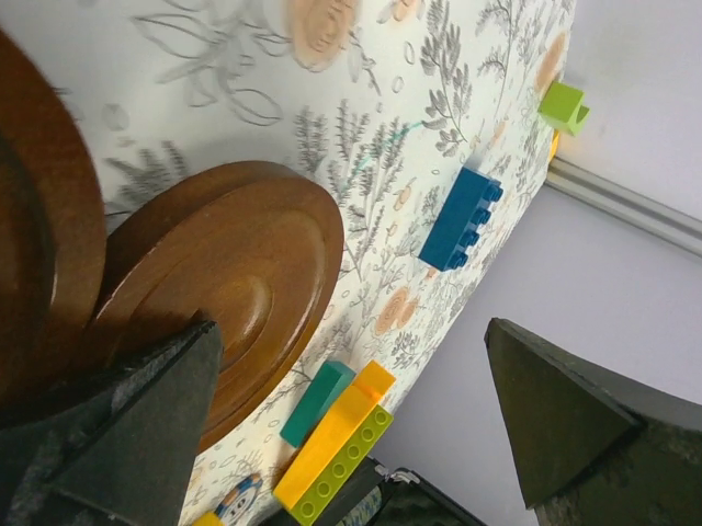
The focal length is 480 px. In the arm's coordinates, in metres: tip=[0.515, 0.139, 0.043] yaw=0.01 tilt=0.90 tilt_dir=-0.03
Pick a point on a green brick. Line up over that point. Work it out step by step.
Green brick: pixel (335, 375)
Spot straight below the gripper: (283, 280)
Offset right in the image ≈ 0.022 m
Offset up in the image ≈ -0.113 m
Image right, in the arm's axes = (cos(yaw), sin(yaw)) = (cos(0.01), sin(0.01)) = (1.000, 0.010)
Image up, in the arm's axes = (-sin(yaw), cos(yaw)) = (-0.010, 1.000)
Move = offset right · image right + offset up · image up = 0.022 · (1.000, 0.010) + (-0.113) · (-0.010, 1.000) = (0.023, -0.113) m
New position = tip + move = (0.515, 0.139) + (0.023, -0.113) = (0.538, 0.026) m
Distance to move = √(0.023² + (-0.113)²) = 0.115 m
Lined up before the move (within 0.02 m)? 0.115 ≥ 0.02, so no
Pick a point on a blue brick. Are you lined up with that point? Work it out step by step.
Blue brick: pixel (464, 216)
Spot straight below the gripper: (283, 280)
Offset right in the image ≈ 0.141 m
Offset up in the image ≈ -0.081 m, ignoring height (the point only appears above the landing spot because of the viewpoint)
Image right, in the arm's axes = (cos(yaw), sin(yaw)) = (cos(0.01), sin(0.01)) = (1.000, 0.010)
Image up, in the arm's axes = (-sin(yaw), cos(yaw)) = (-0.010, 1.000)
Move = offset right · image right + offset up · image up = 0.141 · (1.000, 0.010) + (-0.081) · (-0.010, 1.000) = (0.142, -0.080) m
New position = tip + move = (0.515, 0.139) + (0.142, -0.080) = (0.657, 0.059) m
Distance to move = √(0.142² + (-0.080)²) = 0.163 m
Lined up (within 0.02 m)? 0.163 ≥ 0.02, so no
